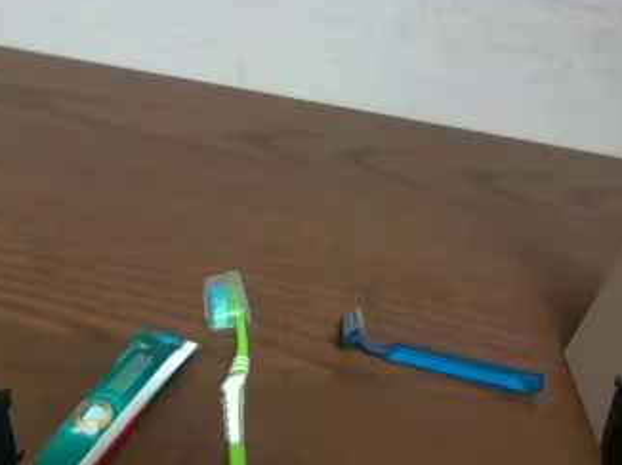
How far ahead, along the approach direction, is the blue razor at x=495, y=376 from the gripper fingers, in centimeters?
Around 18.6 cm forward.
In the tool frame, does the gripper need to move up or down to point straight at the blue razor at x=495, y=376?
In the gripper's frame, the vertical direction toward the blue razor at x=495, y=376 is down.
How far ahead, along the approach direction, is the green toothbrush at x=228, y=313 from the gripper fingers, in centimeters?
Around 20.0 cm forward.
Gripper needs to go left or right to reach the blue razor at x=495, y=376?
Easy: right.
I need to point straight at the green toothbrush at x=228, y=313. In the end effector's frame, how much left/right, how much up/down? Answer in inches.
Move 1.5 in to the left and 5.0 in down.
